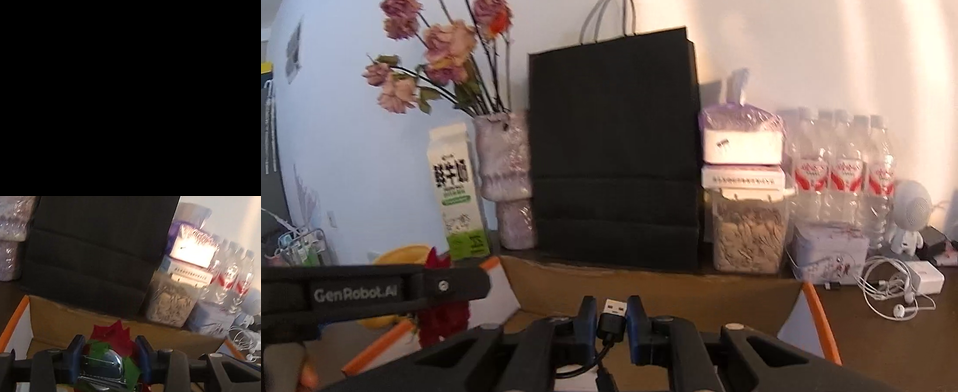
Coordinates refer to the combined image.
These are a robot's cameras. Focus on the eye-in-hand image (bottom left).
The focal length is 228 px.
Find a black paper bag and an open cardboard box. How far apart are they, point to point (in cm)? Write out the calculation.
Black paper bag: pixel (103, 236), depth ≈ 42.9 cm
Open cardboard box: pixel (63, 319), depth ≈ 30.8 cm
Difference across the image ≈ 14.8 cm
Depth difference = 42.9 - 30.8 = 12.1 cm
Distance = √(difference across the image² + depth difference²) = √(14.8² + 12.1²) = 19.1 cm
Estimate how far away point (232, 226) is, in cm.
54.8
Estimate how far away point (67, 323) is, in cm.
31.1
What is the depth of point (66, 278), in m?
0.45
